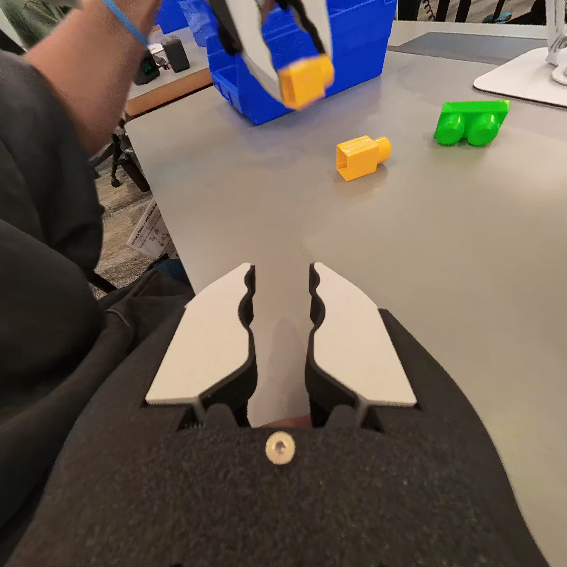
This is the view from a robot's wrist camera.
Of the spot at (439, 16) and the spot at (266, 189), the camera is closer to the spot at (266, 189).
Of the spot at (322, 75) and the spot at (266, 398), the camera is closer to the spot at (266, 398).
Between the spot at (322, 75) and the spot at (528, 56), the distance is 15in.
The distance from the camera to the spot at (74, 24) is 10in.
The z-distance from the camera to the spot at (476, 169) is 10in.
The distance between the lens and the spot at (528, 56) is 15in.
